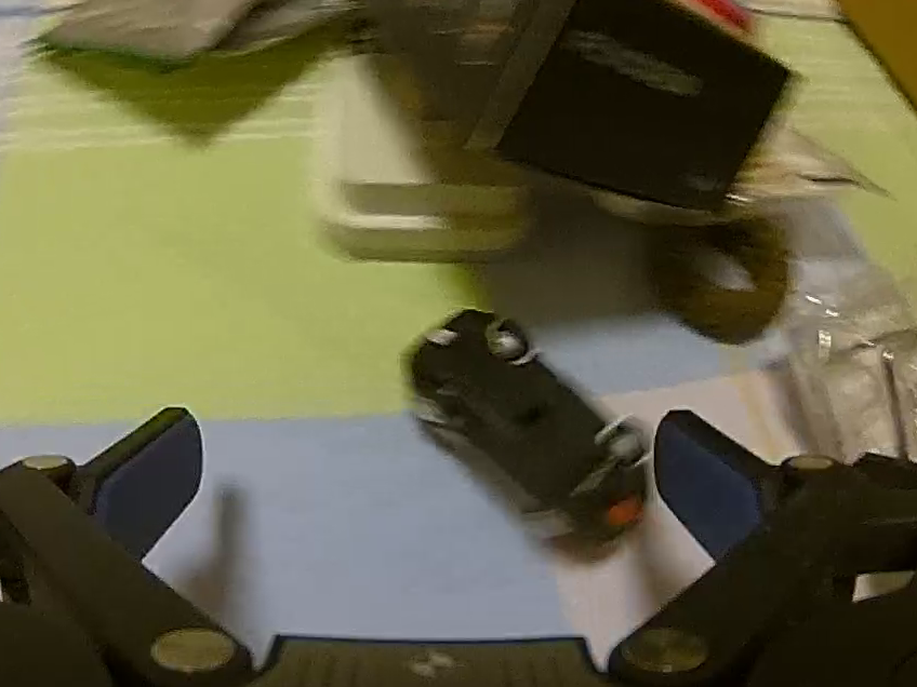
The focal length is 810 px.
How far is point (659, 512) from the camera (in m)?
0.195
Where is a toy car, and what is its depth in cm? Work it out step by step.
Pixel: (525, 421)
Endpoints: (428, 332), (633, 528)
Apparent span = sqrt((633 - 428)**2 + (528 - 332)**2) = 284 px
True span ~ 6.9 cm
Distance from the camera = focal length * true span / apparent span = 810 * 6.9 / 284 = 19.7 cm
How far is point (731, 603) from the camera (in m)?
0.066
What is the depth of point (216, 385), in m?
0.202
